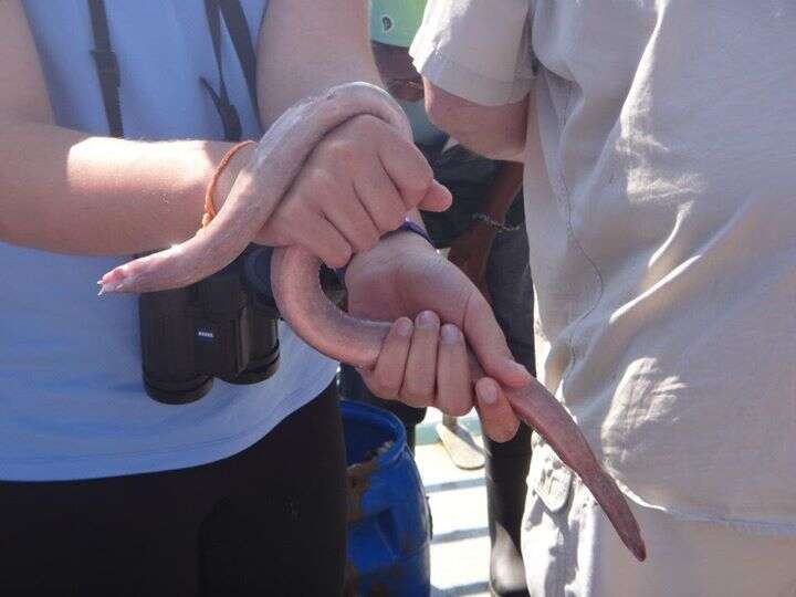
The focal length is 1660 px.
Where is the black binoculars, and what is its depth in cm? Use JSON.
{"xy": [210, 331], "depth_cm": 137.7}
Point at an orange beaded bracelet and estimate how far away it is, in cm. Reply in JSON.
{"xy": [216, 179], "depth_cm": 117.2}
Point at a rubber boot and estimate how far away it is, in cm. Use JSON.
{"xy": [506, 511], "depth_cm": 240.5}
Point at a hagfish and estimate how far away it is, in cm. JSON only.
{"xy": [313, 300], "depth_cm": 121.5}
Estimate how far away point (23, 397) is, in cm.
133.7
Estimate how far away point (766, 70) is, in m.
1.381
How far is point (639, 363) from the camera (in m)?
1.478
